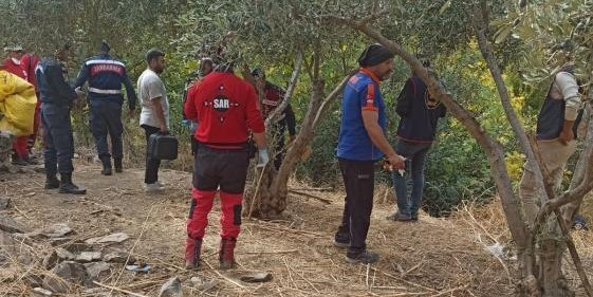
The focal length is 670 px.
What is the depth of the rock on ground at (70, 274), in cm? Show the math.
Edges: (42, 284), (86, 269)
Real span ~ 34.0 cm
Span in pixels = sqrt((86 - 42)**2 + (284 - 269)**2) = 46 px
Depth = focal length * real span / span in pixels = 670 * 34.0 / 46 = 495.2 cm
